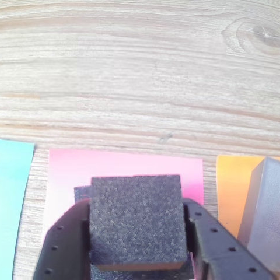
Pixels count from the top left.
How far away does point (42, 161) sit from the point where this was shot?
About 20.6 centimetres from the camera.
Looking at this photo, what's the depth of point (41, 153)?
Close to 20.9 centimetres.
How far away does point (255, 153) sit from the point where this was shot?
I'd estimate 21.0 centimetres.
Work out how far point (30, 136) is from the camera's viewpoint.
21.6 centimetres.
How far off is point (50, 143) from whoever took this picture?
It's about 21.3 centimetres away.
